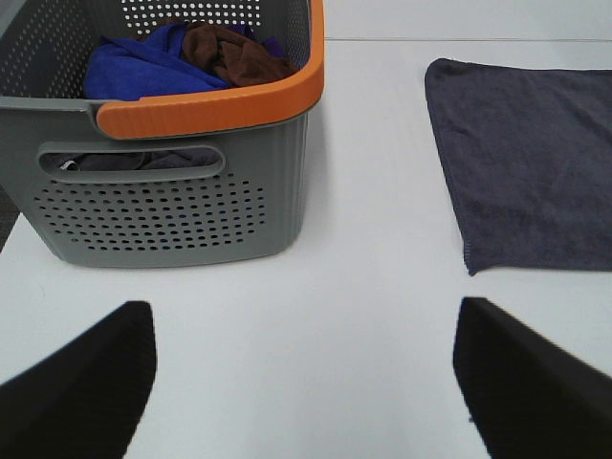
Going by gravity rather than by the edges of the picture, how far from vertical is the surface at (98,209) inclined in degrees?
4°
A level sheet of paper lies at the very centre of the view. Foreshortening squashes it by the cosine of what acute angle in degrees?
39°
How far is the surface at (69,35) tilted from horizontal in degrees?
90°
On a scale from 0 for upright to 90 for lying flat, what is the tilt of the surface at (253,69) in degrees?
45°
